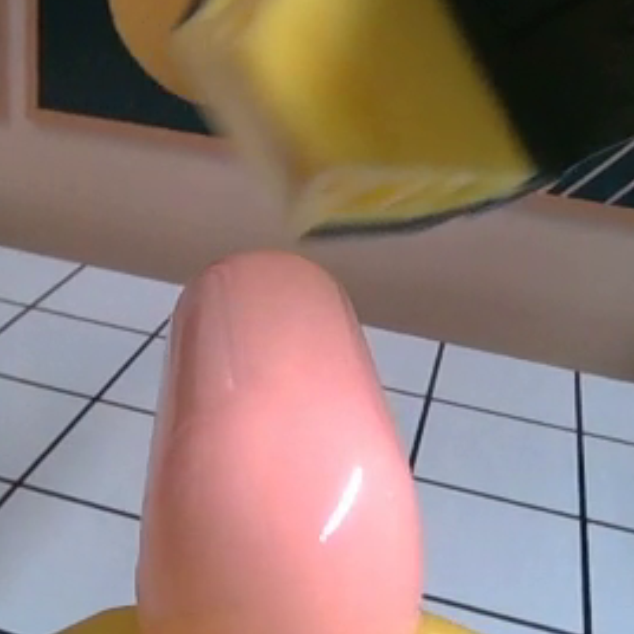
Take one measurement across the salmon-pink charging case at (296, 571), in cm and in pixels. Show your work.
True span ~ 2.0 cm
Edges: (138, 571), (419, 571)
Span in the image = 419 - 138 = 281 px
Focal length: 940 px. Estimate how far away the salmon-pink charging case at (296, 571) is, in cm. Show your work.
Distance from the camera = focal length * true span / span in the image = 940 * 2.0 / 281 = 6.7 cm
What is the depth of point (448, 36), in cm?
13.6
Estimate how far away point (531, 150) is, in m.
0.147
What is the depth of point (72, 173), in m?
0.832
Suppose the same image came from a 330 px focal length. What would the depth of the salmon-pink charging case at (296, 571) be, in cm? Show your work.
Distance from the camera = focal length * true span / span in the image = 330 * 2.0 / 281 = 2.3 cm
